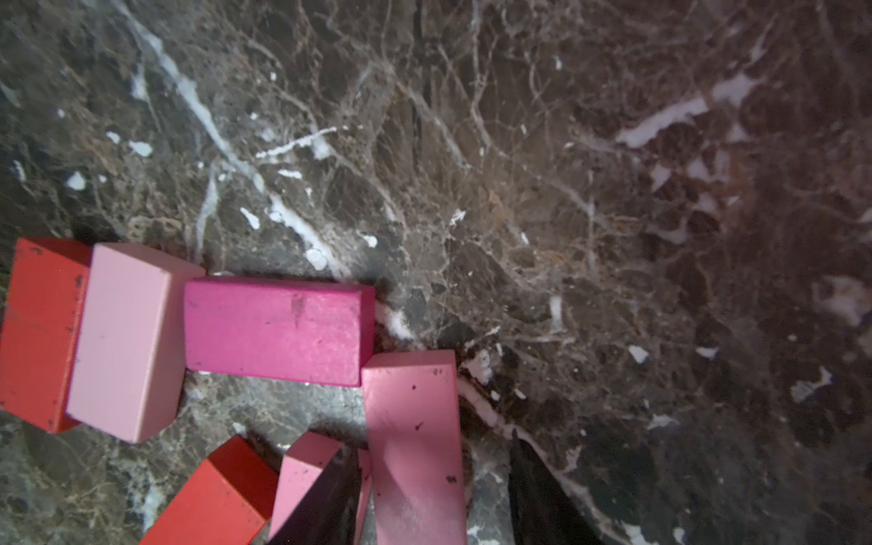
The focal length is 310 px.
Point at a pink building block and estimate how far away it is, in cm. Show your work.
Pixel: (289, 330)
Opposite edges: (275, 378), (282, 280)
Span in the image = √((282 - 275)² + (378 - 280)²) = 98 px
True span ≈ 3.0 cm
Distance from the camera = focal length · true span / span in the image = 310 · 3.0 / 98 = 9.5 cm
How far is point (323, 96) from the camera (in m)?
0.104
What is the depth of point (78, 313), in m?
0.105
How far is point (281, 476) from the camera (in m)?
0.101
